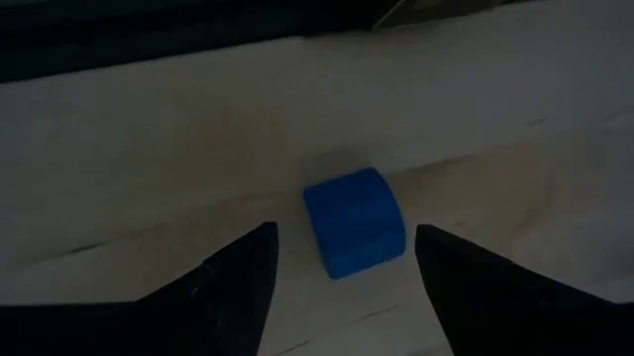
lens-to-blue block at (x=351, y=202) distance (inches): 5
